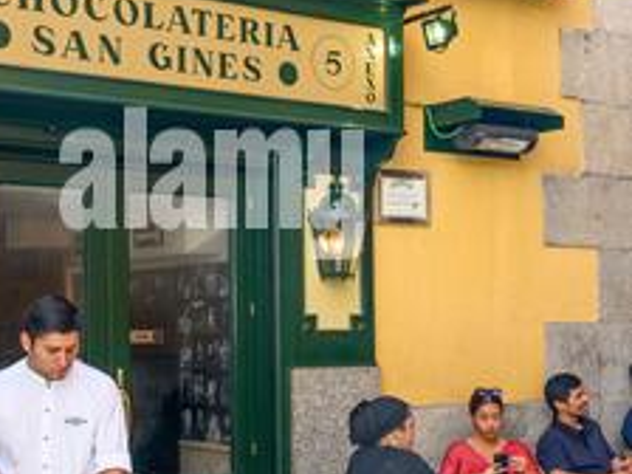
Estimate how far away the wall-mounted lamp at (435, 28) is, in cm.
698.8
